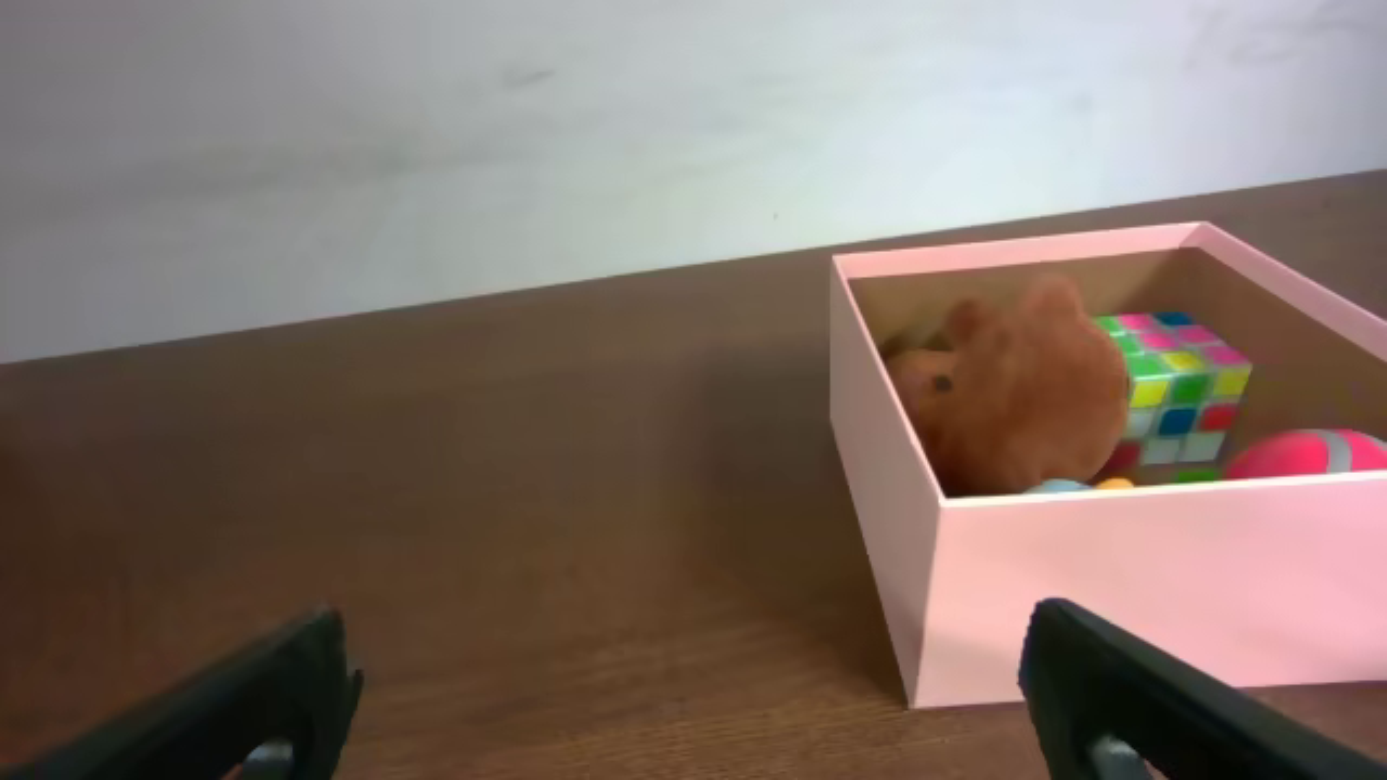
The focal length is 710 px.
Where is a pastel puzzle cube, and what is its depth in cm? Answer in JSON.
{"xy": [1193, 371], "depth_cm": 31.9}
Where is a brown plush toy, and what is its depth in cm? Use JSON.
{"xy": [1013, 399], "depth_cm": 29.5}
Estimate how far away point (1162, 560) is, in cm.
21.2
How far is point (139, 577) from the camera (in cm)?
35.3
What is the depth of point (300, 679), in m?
0.082
